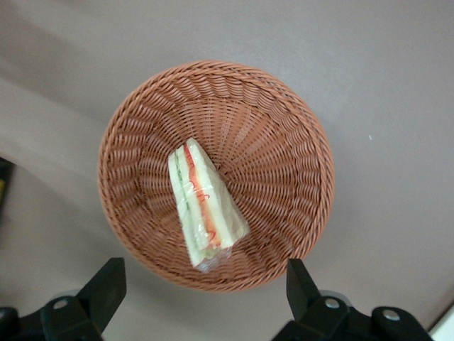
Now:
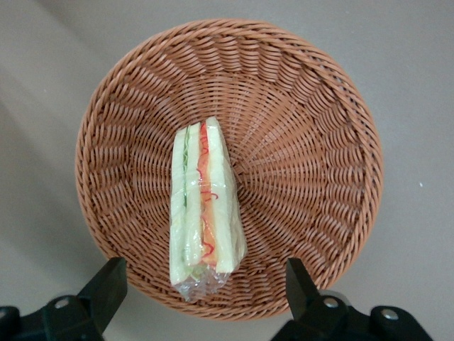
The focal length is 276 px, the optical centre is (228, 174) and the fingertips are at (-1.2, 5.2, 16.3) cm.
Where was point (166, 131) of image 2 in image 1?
[160, 158]
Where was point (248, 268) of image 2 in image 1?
[257, 243]
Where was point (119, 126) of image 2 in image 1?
[125, 166]
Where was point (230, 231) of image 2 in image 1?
[224, 217]
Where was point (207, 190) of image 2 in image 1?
[200, 194]
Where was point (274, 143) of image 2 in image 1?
[243, 142]
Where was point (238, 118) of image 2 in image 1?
[211, 132]
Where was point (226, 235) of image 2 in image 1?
[221, 221]
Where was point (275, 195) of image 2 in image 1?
[257, 181]
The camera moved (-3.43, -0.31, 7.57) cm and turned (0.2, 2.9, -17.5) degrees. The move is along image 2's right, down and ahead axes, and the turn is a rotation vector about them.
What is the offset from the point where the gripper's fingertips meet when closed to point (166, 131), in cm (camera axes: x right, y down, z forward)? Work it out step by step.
Same point in image 1: (160, 158)
Lens distortion: small
Without the rotation = (160, 158) rotated by (-0.2, -2.9, 17.5) degrees = (153, 137)
Disparity in x = 153 - 166 = -13 px
Pixels from centre = 153 - 228 = -75 px
Depth = (focal length * move right - pixels from centre * move ahead) / disparity = (276 * (-3.43) - (-75) * 7.57) / (-13) = (-946.68 - (-567.75)) / (-13) = -378.93 / (-13) = 29.1 cm
Right of the camera = (x - centre x) * depth / focal length = (166 - 228) * 29.1 / 276 = -6.5 cm
Down from the camera = (y - centre y) * depth / focal length = (131 - 174) * 29.1 / 276 = -4.5 cm
From the fingertips = (right, down, depth) - fingertips = (-6.5, -4.5, 29.1) - (-1.2, 5.2, 16.3) = (-5.3, -9.7, 12.8) cm
Would the fingertips close on that exact spot? no
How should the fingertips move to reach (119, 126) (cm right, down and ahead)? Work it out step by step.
Same point in image 1: (125, 166)
Lens distortion: small
Without the rotation = (125, 166) rotated by (-0.2, -2.9, 17.5) degrees = (116, 133)
Disparity in y = 133 - 126 = 7 px, too small to triangulate
Depth: about 28.6 cm
Right of the camera = (x - centre x) * depth / focal length = (119 - 228) * 28.6 / 276 = -11.3 cm
Down from the camera = (y - centre y) * depth / focal length = (126 - 174) * 28.6 / 276 = -5.0 cm
From the fingertips = (right, down, depth) - fingertips = (-11.3, -5.0, 28.6) - (-1.2, 5.2, 16.3) = (-10.1, -10.2, 12.3) cm
Would the fingertips close on that exact spot? no
